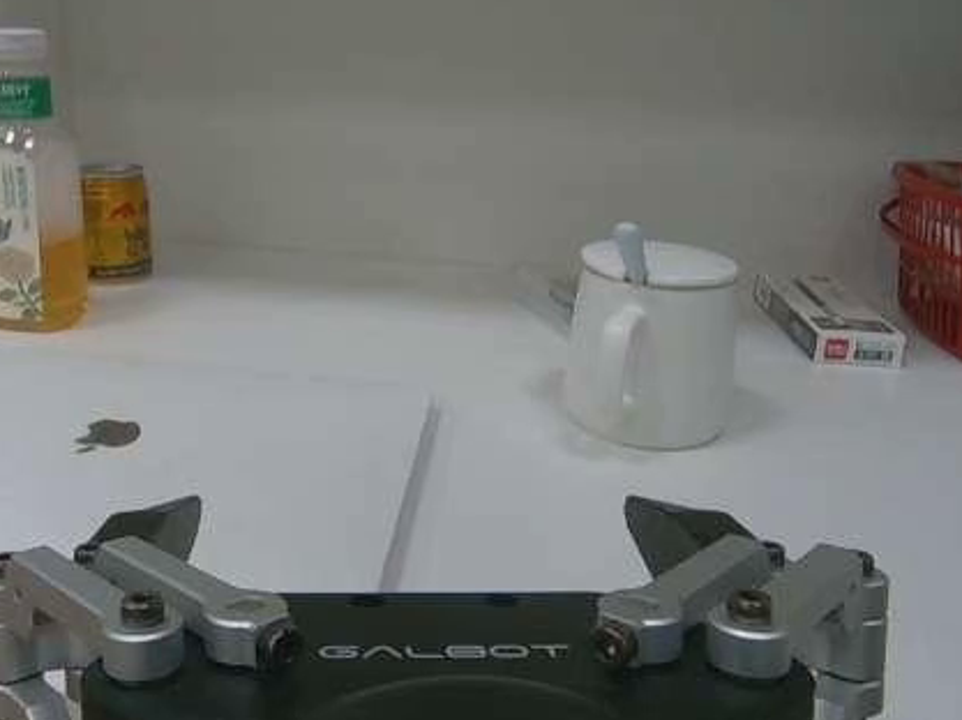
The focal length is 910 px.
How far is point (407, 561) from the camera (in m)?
0.384
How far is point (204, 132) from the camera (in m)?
0.830
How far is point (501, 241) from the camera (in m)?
0.809
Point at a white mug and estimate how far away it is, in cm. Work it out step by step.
Pixel: (649, 379)
Edges: (642, 447), (666, 243)
Apparent size = √((666 − 642)² + (447 − 243)²) = 205 px
Real size ≈ 11.3 cm
Depth = focal length × real size ÷ apparent size = 910 × 11.3 ÷ 205 = 50.2 cm
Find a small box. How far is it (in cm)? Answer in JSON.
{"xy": [829, 321], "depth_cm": 62.3}
